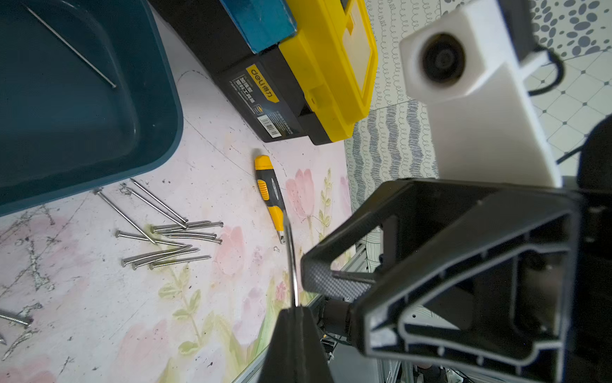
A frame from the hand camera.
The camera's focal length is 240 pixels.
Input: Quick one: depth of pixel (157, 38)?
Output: Roughly 19.7 centimeters from the viewpoint.
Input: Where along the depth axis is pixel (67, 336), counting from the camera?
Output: I'd say 18.8 centimeters.
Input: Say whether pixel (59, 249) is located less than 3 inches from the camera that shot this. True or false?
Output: False
